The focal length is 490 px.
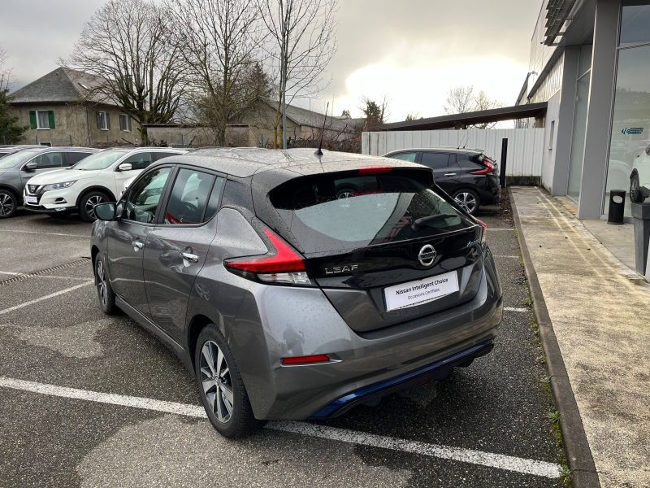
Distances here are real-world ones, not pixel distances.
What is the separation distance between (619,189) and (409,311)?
9.20 meters

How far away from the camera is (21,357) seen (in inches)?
165

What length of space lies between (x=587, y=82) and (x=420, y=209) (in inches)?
480

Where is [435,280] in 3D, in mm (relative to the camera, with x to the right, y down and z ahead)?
(613, 200, 2701)

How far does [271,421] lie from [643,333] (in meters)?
3.24

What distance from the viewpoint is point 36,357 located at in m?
4.18

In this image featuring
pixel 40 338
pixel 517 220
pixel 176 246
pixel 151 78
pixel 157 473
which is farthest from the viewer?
pixel 151 78

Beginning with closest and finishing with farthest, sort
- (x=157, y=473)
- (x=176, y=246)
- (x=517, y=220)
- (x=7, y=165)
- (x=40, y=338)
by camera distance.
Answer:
(x=157, y=473)
(x=176, y=246)
(x=40, y=338)
(x=517, y=220)
(x=7, y=165)

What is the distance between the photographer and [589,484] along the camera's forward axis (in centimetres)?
238

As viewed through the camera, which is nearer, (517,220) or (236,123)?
(517,220)

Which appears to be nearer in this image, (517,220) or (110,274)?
(110,274)

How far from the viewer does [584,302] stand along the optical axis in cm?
499

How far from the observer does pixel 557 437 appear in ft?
9.35

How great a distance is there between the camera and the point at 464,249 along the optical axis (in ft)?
9.47

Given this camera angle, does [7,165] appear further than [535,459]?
Yes

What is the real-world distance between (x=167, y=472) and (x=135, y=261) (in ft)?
5.78

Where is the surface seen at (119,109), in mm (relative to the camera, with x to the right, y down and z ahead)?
(-19479, -12717, 46188)

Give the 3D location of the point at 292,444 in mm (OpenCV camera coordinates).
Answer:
(-193, 1176, 2867)

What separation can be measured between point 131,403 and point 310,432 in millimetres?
1302

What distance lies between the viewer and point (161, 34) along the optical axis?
33.6m

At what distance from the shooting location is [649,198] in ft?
28.7

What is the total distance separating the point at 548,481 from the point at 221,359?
1.85 m

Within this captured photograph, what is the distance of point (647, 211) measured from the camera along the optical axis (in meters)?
5.70
